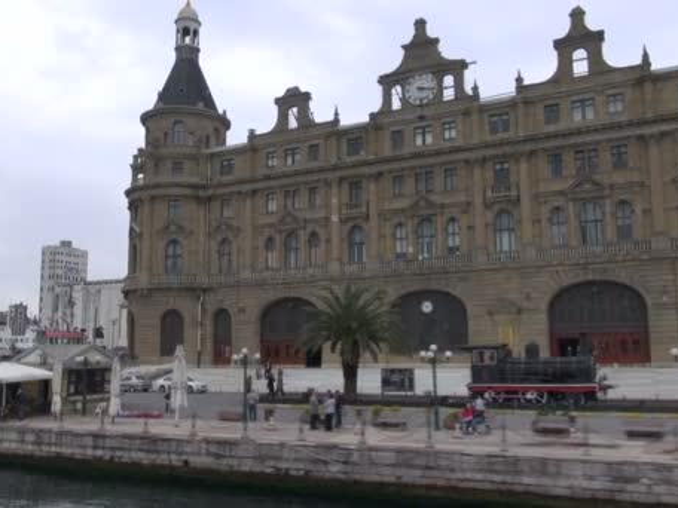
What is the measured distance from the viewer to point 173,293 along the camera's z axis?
208 feet

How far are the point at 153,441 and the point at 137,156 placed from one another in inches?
1764

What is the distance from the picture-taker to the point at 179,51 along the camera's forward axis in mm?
70306

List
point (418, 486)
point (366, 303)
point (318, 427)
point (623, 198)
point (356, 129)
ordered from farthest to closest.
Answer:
point (356, 129)
point (623, 198)
point (366, 303)
point (318, 427)
point (418, 486)

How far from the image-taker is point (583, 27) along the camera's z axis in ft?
168

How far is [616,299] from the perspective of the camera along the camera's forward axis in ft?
159

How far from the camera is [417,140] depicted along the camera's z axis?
2228 inches

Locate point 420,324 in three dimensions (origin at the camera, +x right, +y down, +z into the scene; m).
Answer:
(6.15, 5.36, 54.39)

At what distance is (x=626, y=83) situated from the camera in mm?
49817

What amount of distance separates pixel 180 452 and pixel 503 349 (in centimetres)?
1846

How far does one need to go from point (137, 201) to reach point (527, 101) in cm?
3578

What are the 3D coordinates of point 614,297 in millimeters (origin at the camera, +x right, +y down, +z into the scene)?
(18657, 2967, 48614)

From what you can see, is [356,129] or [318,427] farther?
[356,129]

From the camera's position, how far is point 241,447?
26301mm

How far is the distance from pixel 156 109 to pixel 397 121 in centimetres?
2345

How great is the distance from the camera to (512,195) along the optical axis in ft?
171

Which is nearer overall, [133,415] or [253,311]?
[133,415]

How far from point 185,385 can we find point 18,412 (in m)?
8.36

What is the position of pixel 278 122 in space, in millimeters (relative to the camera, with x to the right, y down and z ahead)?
(-5320, -11610, 63000)

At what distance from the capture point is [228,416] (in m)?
33.1

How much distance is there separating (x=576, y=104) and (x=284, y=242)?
2567 centimetres

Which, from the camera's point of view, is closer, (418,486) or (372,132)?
(418,486)

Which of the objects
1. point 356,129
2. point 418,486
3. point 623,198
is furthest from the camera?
point 356,129
